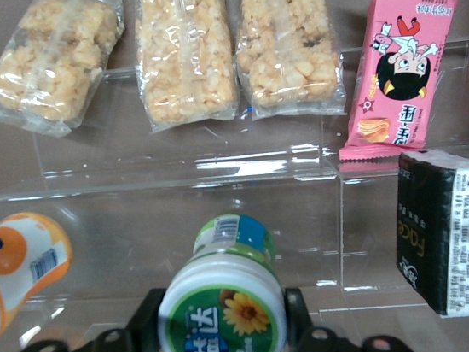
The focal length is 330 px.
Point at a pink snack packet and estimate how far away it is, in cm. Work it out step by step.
Position in the image: (410, 14)
Opposite edges: (360, 64), (437, 76)
Size in the image = sqrt((437 - 360)**2 + (76 - 64)**2) = 78 px
Actual size ~ 4.8 cm
Distance = focal length * actual size / size in the image = 330 * 4.8 / 78 = 20.3 cm
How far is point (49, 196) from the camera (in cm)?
29.9
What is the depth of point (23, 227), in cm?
19.2
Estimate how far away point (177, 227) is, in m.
0.293
